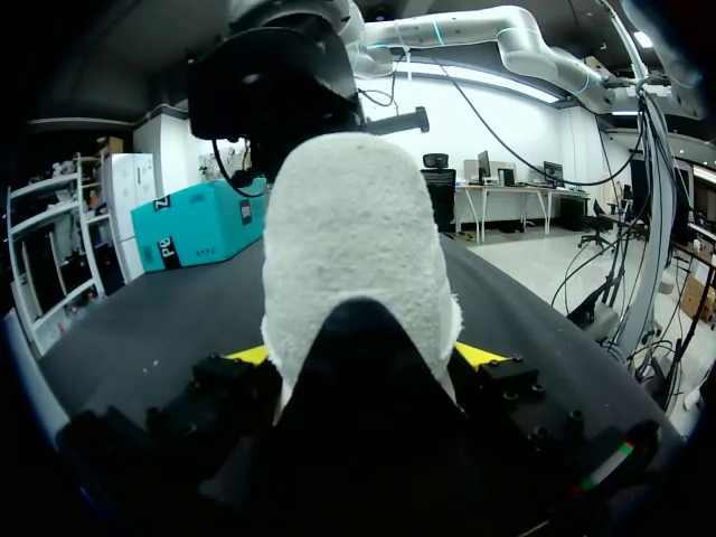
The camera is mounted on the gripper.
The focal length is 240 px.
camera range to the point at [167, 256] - 37.9 centimetres
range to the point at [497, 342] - 13.6 centimetres
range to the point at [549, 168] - 265.4 centimetres
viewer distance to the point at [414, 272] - 6.3 centimetres
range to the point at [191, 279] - 32.5 centimetres
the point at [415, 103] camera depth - 270.1 centimetres
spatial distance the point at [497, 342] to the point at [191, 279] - 42.8 centimetres
